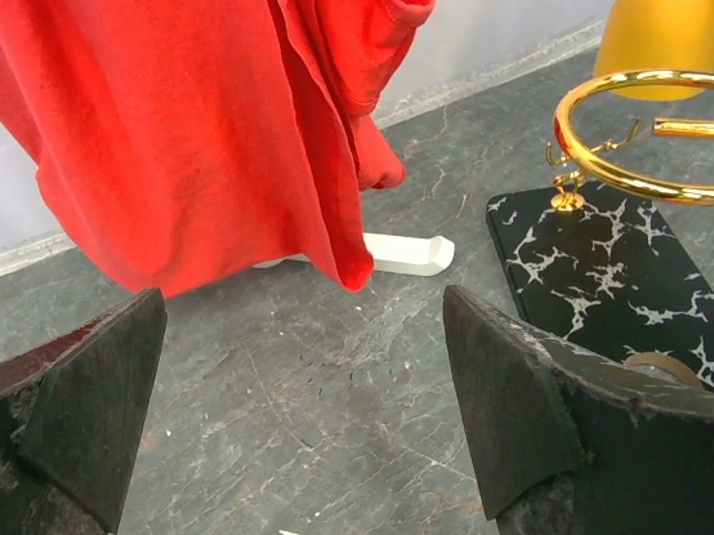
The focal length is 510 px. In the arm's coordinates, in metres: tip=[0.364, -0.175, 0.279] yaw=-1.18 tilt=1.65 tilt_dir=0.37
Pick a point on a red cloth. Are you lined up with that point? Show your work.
Red cloth: pixel (188, 77)
Spot straight below the gripper: (379, 530)
Error right in the image ≈ -0.068 m
Error up in the image ≈ 0.173 m
Image right, in the arm's axes = (cos(yaw), sin(yaw)) = (cos(-1.18), sin(-1.18)) = (0.381, -0.925)
Image up, in the arm's axes = (-sin(yaw), cos(yaw)) = (0.925, 0.381)
Move = error right × image right + error up × image up = -0.068 × (0.381, -0.925) + 0.173 × (0.925, 0.381) = (0.134, 0.129) m
New position = tip + move = (0.364, -0.175) + (0.134, 0.129) = (0.498, -0.046) m
Length of the move = √(0.134² + 0.129²) = 0.186 m
Lined up (within 0.02 m)? 0.186 ≥ 0.02, so no
